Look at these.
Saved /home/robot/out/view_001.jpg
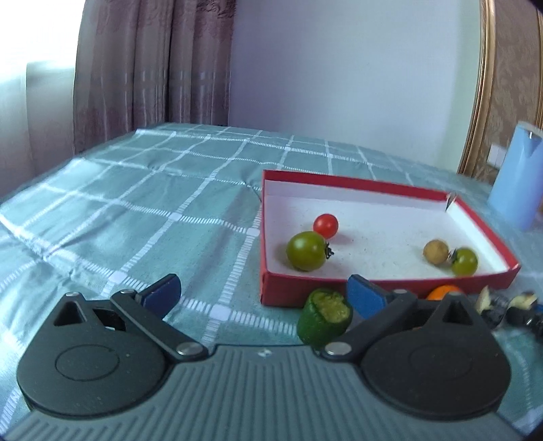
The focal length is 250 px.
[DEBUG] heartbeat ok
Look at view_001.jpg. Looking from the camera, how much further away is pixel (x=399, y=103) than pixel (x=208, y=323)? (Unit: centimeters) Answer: approx. 79.7 centimeters
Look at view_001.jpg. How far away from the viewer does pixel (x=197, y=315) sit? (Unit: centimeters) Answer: approx. 16.4 centimeters
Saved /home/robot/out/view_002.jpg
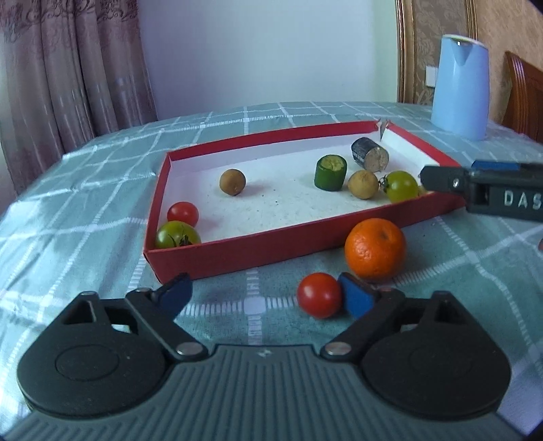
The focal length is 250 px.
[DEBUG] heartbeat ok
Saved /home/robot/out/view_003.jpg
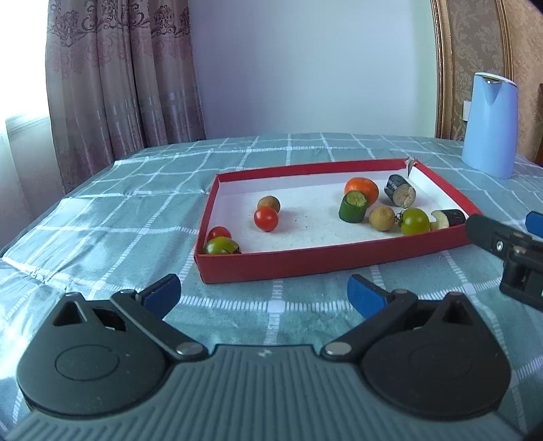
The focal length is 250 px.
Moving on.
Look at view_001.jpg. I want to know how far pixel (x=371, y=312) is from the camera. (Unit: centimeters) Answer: approx. 10.2 centimeters
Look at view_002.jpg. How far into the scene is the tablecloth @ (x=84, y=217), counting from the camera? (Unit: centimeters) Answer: approx. 25.5 centimeters
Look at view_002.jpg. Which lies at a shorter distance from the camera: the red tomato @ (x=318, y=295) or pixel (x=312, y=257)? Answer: the red tomato @ (x=318, y=295)
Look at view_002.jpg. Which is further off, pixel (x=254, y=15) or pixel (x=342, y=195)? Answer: pixel (x=254, y=15)
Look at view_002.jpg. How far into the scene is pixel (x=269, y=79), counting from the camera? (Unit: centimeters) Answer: approx. 106.7 centimeters
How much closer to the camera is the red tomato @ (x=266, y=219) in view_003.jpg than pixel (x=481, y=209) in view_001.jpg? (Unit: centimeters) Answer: 12.7 centimeters
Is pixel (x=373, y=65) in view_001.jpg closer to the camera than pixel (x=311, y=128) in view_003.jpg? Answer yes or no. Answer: yes
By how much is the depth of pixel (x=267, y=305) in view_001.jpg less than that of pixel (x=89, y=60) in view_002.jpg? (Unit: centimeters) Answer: 51.8 centimeters
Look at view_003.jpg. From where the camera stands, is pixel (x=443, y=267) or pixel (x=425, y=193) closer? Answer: pixel (x=443, y=267)
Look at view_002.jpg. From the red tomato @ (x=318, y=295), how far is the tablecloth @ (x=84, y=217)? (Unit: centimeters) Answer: approx. 28.3 centimeters
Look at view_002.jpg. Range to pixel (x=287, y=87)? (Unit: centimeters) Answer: approx. 107.4 centimeters
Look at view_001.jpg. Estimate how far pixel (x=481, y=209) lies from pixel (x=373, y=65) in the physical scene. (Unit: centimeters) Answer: approx. 85.6 centimeters
